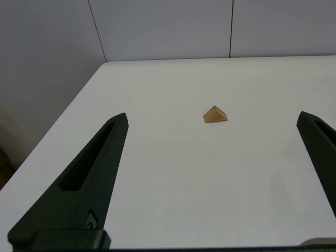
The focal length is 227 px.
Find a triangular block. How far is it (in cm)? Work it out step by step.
Pixel: (215, 114)
Edges: (203, 116), (224, 112)
Size in pixels = √((224 − 203)² + (116 − 112)²) = 21 px
Actual size ≈ 4.4 cm
Distance = focal length × actual size ÷ size in pixels = 227 × 4.4 ÷ 21 = 47.6 cm
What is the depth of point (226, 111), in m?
0.490
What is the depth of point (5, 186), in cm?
34.9
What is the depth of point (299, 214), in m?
0.304
